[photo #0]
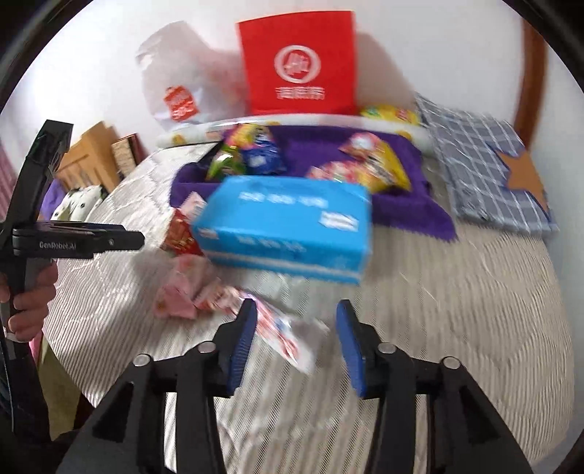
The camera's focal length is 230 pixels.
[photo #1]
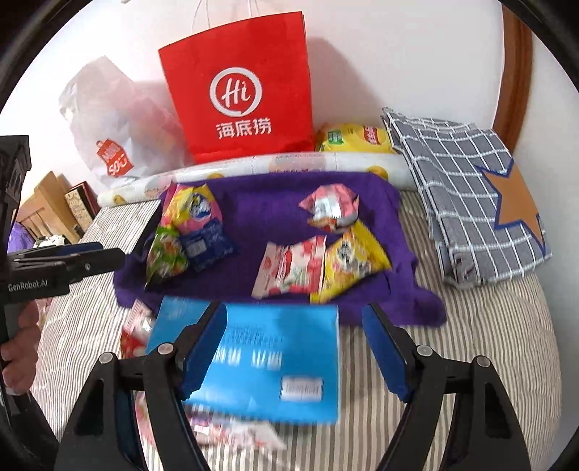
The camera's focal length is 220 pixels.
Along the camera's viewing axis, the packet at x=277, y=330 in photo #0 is 167 mm out.
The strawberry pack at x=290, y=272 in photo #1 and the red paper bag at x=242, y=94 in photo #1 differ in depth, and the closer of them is the strawberry pack.
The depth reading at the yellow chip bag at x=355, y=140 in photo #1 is 353 mm.
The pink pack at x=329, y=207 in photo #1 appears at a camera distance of 238 mm.
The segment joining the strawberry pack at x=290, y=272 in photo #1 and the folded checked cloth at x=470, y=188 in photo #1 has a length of 298 mm.
